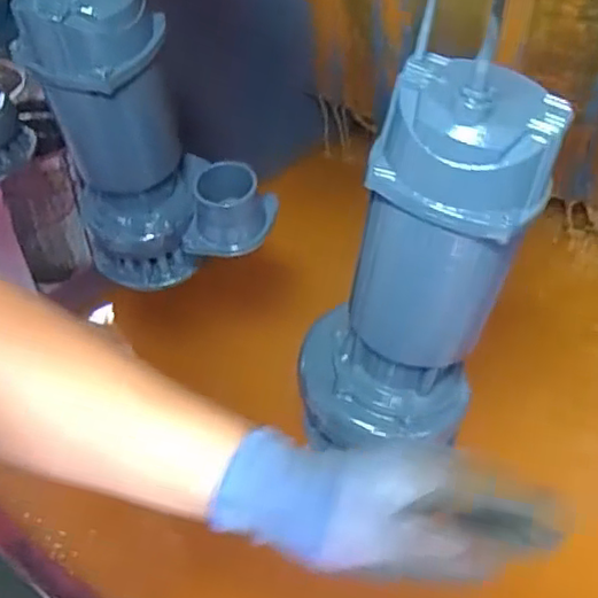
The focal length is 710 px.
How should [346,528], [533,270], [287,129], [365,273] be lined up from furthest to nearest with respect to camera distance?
1. [287,129]
2. [533,270]
3. [365,273]
4. [346,528]

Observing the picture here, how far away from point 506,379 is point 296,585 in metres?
0.568

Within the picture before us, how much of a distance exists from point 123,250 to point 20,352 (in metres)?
0.485

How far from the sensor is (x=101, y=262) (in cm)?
92.8

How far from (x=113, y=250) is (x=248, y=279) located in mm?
736

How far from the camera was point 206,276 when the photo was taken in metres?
1.643

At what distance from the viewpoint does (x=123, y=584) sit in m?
1.287

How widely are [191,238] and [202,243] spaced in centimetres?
1.6

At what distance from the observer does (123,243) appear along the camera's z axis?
879 millimetres

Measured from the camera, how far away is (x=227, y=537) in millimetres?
1336

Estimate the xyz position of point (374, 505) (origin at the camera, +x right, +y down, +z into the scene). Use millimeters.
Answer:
(40, 110, 379)

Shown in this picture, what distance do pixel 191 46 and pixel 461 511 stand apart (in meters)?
1.519

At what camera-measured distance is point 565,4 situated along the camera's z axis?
1.144 m

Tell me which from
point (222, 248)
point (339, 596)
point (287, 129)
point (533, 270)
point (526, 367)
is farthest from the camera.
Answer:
point (287, 129)

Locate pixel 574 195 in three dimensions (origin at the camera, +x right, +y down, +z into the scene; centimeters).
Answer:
(55.2, -20.7, 138.7)

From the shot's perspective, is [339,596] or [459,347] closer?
[459,347]

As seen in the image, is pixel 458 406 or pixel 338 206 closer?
pixel 458 406

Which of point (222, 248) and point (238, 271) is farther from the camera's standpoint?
point (238, 271)

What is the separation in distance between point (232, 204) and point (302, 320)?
30.80 inches

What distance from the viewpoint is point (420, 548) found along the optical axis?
14.72 inches

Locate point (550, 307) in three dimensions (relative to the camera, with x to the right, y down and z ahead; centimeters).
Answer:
(54.8, 1.8, 151.8)

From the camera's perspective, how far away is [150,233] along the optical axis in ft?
2.872

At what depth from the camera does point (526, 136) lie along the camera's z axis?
45.9cm
